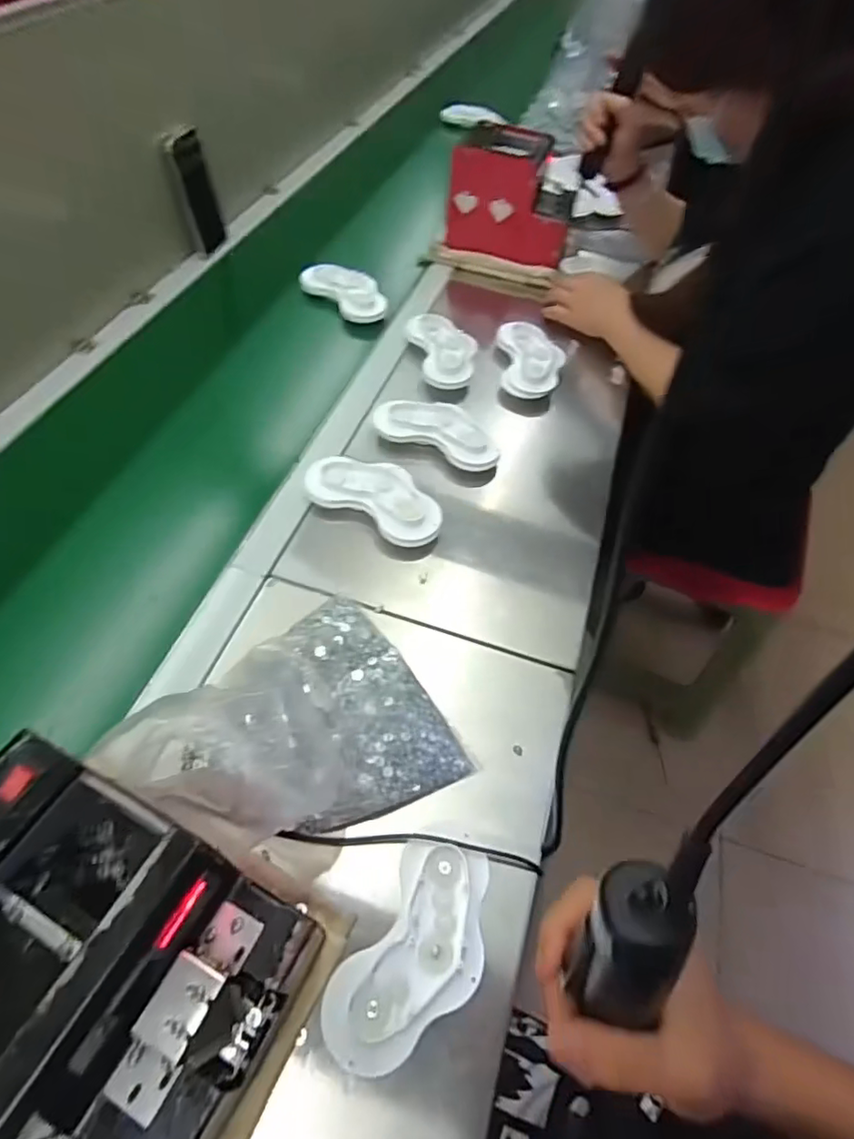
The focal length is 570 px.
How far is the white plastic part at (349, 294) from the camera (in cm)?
82.8
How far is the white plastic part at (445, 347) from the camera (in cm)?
75.7
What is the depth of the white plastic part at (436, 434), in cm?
65.5
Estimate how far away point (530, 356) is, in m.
0.741
